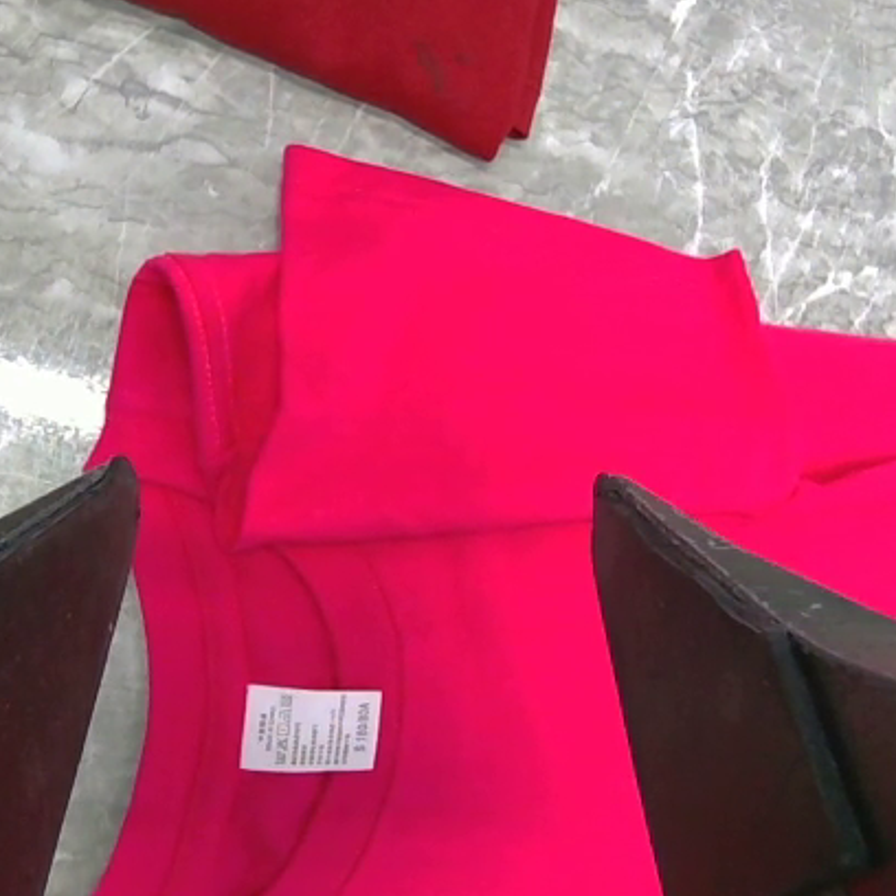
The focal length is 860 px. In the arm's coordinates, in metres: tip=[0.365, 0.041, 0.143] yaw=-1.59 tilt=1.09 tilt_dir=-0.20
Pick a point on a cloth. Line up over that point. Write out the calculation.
Cloth: at (367, 416)
Going straight down, the gripper lands at: (257, 510)
Error right in the image ≈ 0.033 m
Error up in the image ≈ 0.030 m
Image right, in the arm's axes = (cos(yaw), sin(yaw)) = (cos(-1.59), sin(-1.59)) = (-0.019, -1.000)
Image up, in the arm's axes = (-sin(yaw), cos(yaw)) = (1.000, -0.019)
Move = error right · image right + error up · image up = 0.033 · (-0.019, -1.000) + 0.030 · (1.000, -0.019) = (0.029, -0.034) m
New position = tip + move = (0.365, 0.041) + (0.029, -0.034) = (0.394, 0.007) m
Distance to move = √(0.029² + (-0.034)²) = 0.045 m
Lined up already (within 0.02 m)? 0.045 ≥ 0.02, so no
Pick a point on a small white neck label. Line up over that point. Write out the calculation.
Small white neck label: at (299, 732)
Going straight down, the gripper lands at: (257, 510)
Error right in the image ≈ 0.019 m
Error up in the image ≈ -0.067 m
Image right, in the arm's axes = (cos(yaw), sin(yaw)) = (cos(-1.59), sin(-1.59)) = (-0.019, -1.000)
Image up, in the arm's axes = (-sin(yaw), cos(yaw)) = (1.000, -0.019)
Move = error right · image right + error up · image up = 0.019 · (-0.019, -1.000) + (-0.067) · (1.000, -0.019) = (-0.067, -0.018) m
New position = tip + move = (0.365, 0.041) + (-0.067, -0.018) = (0.298, 0.023) m
Distance to move = √((-0.067)² + (-0.018)²) = 0.069 m
Lined up already (within 0.02 m)? 0.069 ≥ 0.02, so no
